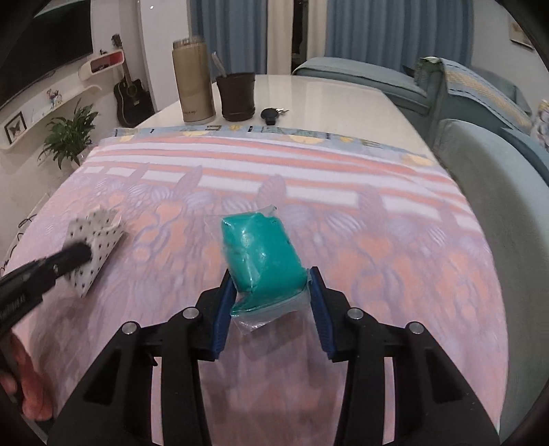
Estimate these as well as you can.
What's the distance from my viewpoint to the tall tan flask located at 193,82?
[A] 48.2 centimetres [B] 32.3 centimetres [C] 21.7 centimetres [D] 71.9 centimetres
Answer: B
What's the distance from my viewpoint to the pale table located at 329,100?
[A] 105.1 centimetres [B] 49.7 centimetres
Answer: B
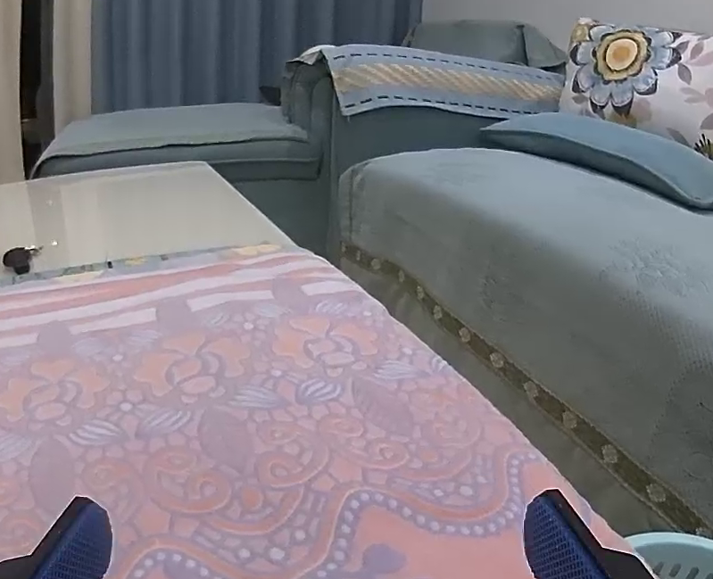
What's the distance from my viewpoint to the table located at 106,209?
[A] 252.5 centimetres [B] 142.0 centimetres [C] 79.8 centimetres [D] 44.9 centimetres
Answer: C
What's the distance from my viewpoint to pixel 13,106?
[A] 194.1 centimetres [B] 112.6 centimetres
Answer: A
